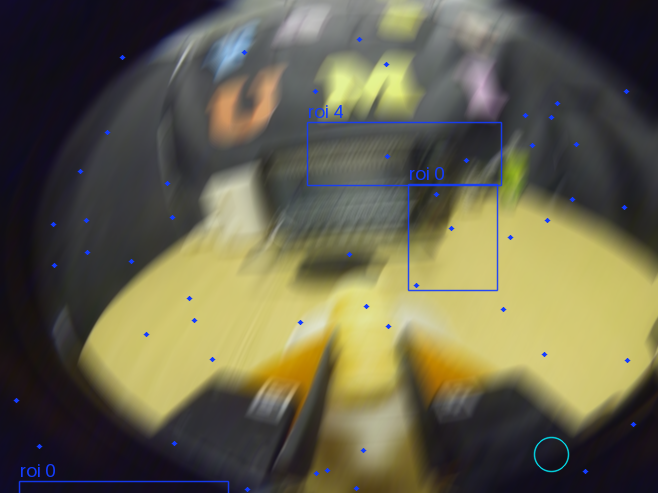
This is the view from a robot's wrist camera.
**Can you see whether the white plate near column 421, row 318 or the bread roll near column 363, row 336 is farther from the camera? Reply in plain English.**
The white plate is farther.

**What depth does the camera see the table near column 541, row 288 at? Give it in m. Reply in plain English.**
About 0.179m.

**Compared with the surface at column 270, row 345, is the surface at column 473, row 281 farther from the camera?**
Yep

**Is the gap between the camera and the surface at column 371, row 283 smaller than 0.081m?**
Nope

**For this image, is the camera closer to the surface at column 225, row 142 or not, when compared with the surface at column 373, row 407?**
Nope

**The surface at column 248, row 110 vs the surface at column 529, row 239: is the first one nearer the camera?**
Nope

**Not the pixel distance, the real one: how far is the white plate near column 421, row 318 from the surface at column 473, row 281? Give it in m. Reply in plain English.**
It comes to 0.108m.

